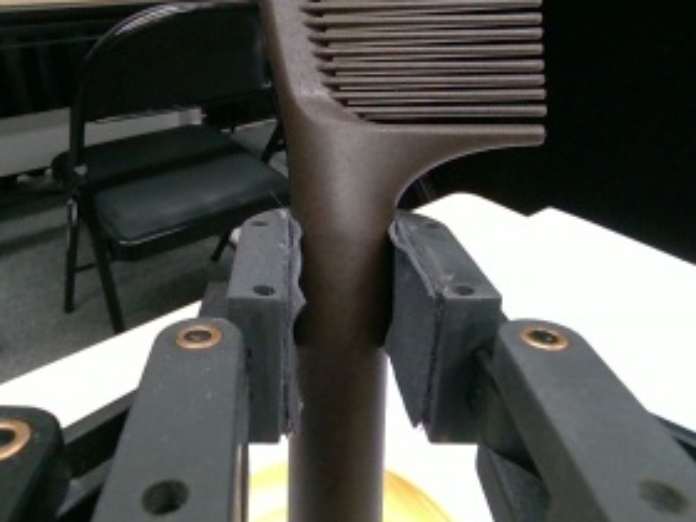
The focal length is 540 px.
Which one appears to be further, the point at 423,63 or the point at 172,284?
the point at 172,284

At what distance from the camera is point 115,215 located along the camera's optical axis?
914 mm

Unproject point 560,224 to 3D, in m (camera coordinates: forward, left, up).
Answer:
(0.531, -0.201, 0.035)

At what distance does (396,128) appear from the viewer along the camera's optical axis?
0.322 feet

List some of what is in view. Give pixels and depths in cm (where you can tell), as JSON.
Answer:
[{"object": "cup", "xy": [421, 518]}, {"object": "dark brown comb", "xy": [398, 58], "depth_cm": 10.0}]

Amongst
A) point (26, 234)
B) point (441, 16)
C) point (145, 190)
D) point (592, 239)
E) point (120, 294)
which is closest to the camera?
point (441, 16)

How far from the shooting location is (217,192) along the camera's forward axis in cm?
101.8

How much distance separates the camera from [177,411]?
5.9 centimetres

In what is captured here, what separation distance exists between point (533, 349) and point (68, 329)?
4.669 ft

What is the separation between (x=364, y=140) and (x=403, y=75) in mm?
15

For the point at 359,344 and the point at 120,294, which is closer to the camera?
the point at 359,344

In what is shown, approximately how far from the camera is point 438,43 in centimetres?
9.9

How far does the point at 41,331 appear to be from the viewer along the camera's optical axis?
4.163 feet

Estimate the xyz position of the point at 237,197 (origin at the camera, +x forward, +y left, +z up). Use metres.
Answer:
(1.014, 0.212, 0.121)

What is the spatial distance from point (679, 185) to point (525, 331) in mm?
1016

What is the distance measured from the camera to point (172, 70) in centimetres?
79.3

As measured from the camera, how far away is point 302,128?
98 mm

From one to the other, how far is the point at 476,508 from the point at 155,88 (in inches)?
29.46
